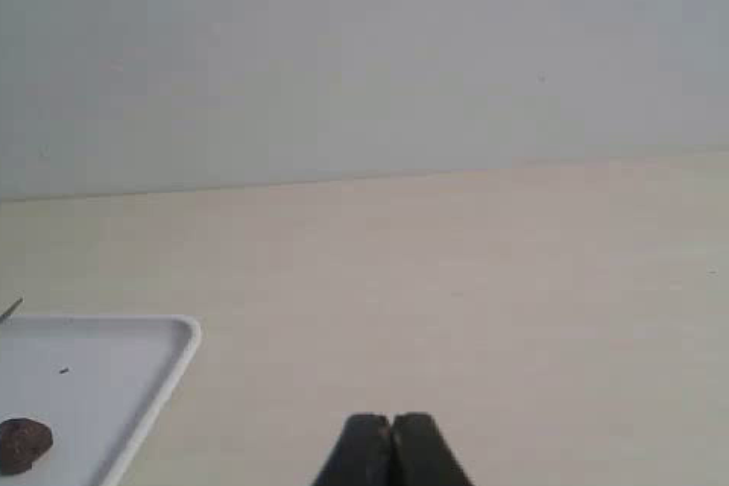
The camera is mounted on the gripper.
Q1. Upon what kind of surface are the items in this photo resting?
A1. They are resting on a light beige tabletop with a faint wood-like grain.

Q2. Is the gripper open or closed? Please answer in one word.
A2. Closed

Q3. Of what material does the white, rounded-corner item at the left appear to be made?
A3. Smooth white plastic, apparently

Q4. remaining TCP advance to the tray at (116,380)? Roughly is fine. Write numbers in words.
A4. Thirty-one centimetres.

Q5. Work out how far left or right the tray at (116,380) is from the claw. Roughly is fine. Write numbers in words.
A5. Left: sixteen centimetres.

